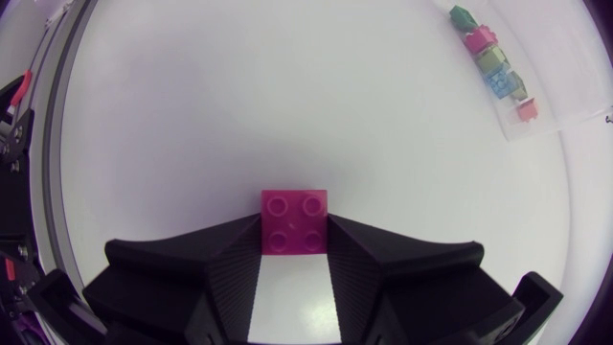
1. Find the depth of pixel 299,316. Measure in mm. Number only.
105
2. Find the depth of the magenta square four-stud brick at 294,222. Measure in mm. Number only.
98
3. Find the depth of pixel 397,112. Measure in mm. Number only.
142
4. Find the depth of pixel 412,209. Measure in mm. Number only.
129
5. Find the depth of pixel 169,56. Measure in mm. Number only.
129
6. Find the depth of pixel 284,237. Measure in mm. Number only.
95
